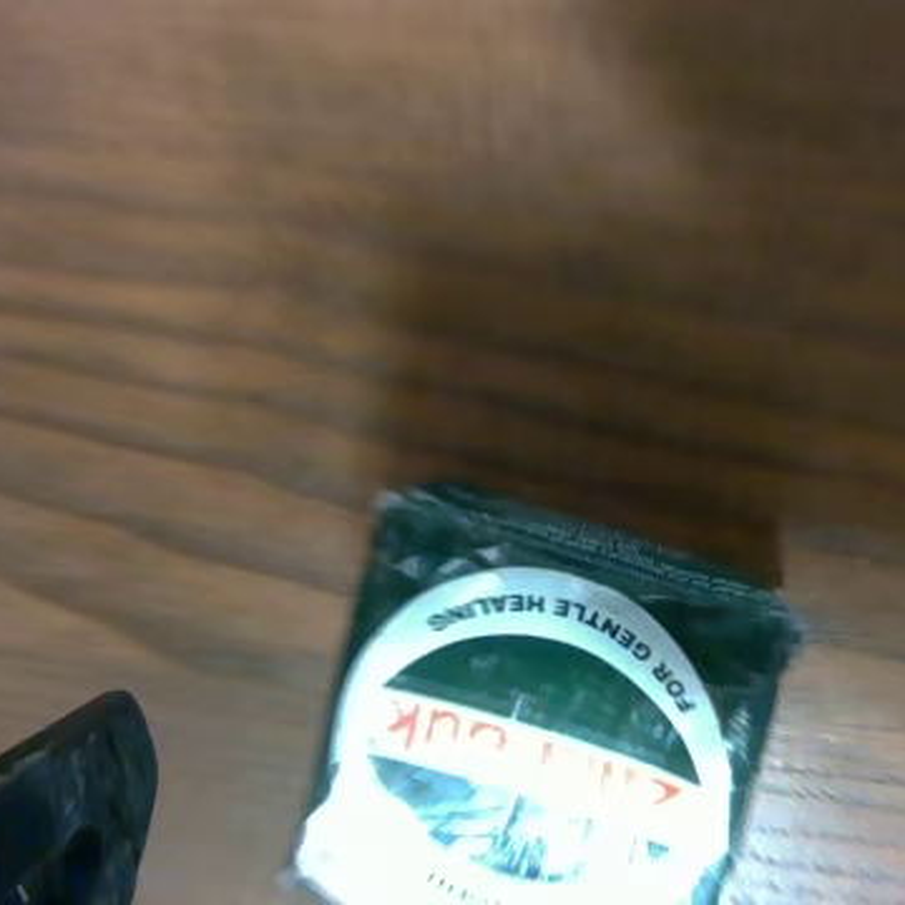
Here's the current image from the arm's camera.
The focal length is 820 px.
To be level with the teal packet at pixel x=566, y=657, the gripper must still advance 0.020 m.
